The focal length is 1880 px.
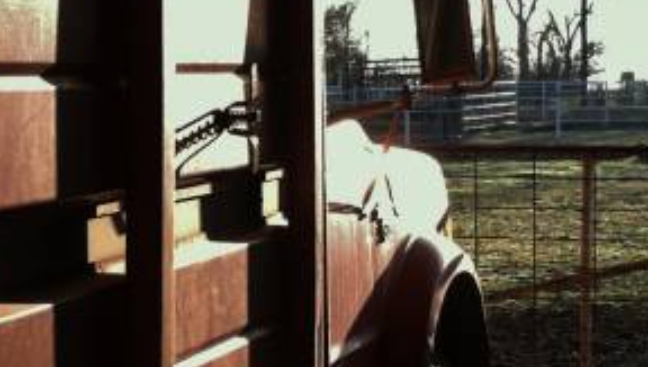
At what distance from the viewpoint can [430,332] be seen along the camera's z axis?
14.3ft

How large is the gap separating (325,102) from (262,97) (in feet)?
1.01

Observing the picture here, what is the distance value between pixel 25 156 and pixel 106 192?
0.30m

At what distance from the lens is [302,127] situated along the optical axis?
3.50 metres

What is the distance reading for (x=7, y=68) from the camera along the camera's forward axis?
231 cm

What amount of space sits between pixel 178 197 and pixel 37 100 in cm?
60

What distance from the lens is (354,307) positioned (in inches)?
161

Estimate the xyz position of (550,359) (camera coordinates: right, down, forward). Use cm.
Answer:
(127, 98, 1052)

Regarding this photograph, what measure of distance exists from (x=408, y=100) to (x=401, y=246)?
0.46 metres

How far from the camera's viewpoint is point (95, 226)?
8.57ft

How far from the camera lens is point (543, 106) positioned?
146 feet

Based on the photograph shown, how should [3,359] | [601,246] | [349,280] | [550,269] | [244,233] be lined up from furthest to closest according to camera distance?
[601,246] > [550,269] > [349,280] > [244,233] > [3,359]

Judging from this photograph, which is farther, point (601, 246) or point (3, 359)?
point (601, 246)

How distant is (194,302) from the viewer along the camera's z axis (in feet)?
9.59

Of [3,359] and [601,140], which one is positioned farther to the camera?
[601,140]

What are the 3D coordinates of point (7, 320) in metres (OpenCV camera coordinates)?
(-0.38, 0.17, 2.28)

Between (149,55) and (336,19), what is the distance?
1755mm

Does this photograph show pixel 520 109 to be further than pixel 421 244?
Yes

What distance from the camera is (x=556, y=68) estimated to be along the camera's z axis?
194 ft

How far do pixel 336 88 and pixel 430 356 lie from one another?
3.13 m

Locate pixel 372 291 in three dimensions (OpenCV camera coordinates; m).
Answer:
(0.11, 0.25, 4.28)

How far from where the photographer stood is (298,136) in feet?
11.5

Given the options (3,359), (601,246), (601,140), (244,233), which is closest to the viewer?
(3,359)
